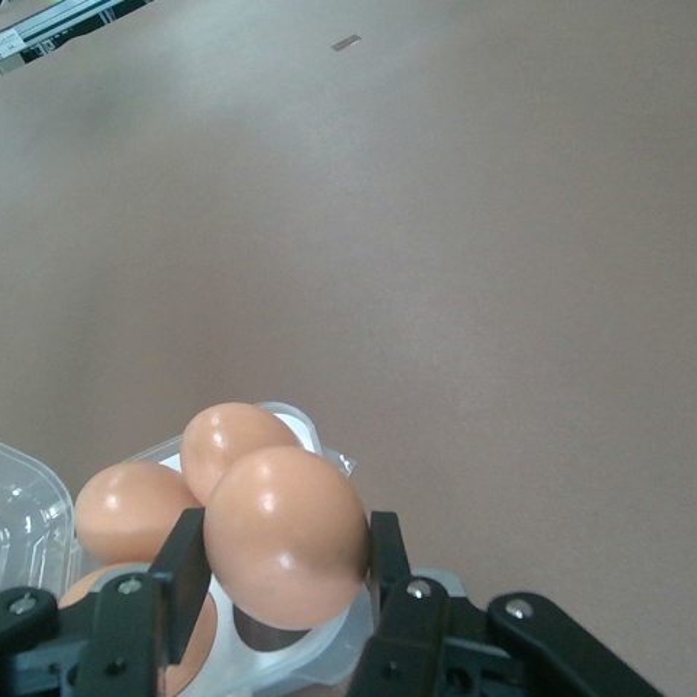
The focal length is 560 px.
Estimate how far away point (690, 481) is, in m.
0.20
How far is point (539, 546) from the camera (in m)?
0.20
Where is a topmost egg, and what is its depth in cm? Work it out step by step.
Pixel: (231, 429)
Endpoints: (181, 471), (273, 415)
Span in the image = √((273 − 181)² + (471 − 415)²) = 108 px
Physical span ≈ 3.8 cm
Distance from the camera = focal length × physical span ÷ span in the image = 560 × 3.8 ÷ 108 = 19.7 cm
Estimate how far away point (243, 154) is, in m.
0.49
